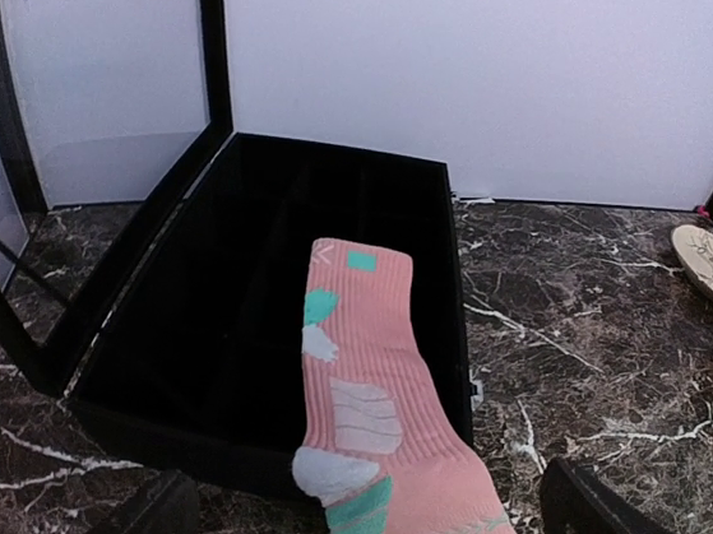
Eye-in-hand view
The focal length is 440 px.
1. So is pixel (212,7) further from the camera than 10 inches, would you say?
yes
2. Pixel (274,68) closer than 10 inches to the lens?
no
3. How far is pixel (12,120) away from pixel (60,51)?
4.1 inches
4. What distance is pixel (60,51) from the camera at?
14.1 inches
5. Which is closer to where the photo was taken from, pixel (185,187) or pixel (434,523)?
pixel (434,523)
